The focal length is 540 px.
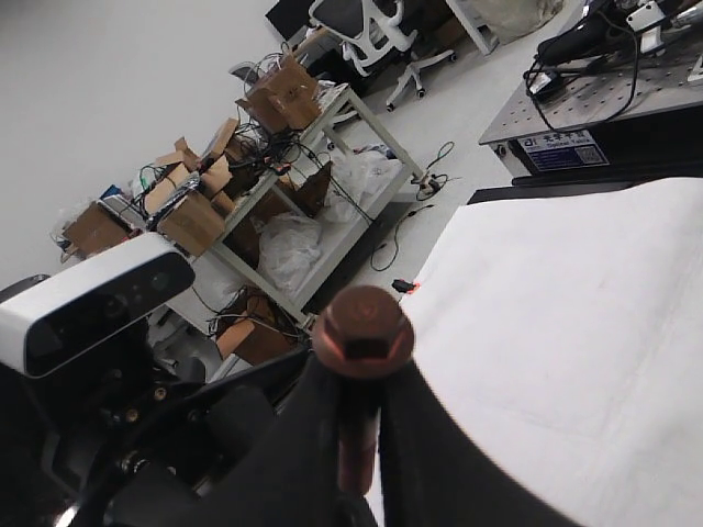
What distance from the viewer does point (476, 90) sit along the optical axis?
127.32 inches

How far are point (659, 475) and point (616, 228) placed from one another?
0.284m

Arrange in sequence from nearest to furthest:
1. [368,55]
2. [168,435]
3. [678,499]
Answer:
1. [168,435]
2. [678,499]
3. [368,55]

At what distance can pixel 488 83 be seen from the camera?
10.381 ft

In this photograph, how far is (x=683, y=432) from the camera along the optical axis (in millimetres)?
405

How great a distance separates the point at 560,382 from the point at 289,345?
2147 millimetres

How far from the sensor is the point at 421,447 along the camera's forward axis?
0.083m

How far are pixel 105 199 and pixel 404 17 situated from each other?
7.852ft

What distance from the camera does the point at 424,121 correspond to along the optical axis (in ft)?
11.430

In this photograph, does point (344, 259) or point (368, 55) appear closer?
point (344, 259)

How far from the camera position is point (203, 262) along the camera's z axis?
2.719 metres

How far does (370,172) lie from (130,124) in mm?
2112

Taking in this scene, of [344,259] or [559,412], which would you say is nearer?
[559,412]

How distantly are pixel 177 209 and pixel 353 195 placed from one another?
88.8cm

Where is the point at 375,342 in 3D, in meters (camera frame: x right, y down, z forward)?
(0.003, 0.019, 0.097)

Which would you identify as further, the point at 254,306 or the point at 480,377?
the point at 254,306

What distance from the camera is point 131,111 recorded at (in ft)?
12.728

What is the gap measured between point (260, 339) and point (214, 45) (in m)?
2.709

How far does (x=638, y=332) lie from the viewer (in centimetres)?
49.2

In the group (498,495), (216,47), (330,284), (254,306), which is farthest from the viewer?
(216,47)

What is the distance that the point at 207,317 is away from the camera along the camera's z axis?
2.775 m

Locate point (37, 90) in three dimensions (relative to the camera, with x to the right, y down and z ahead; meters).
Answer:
(-2.117, -0.990, 3.586)

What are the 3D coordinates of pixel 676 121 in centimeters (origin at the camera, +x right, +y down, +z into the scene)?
(36.2, -13.4, 61.1)
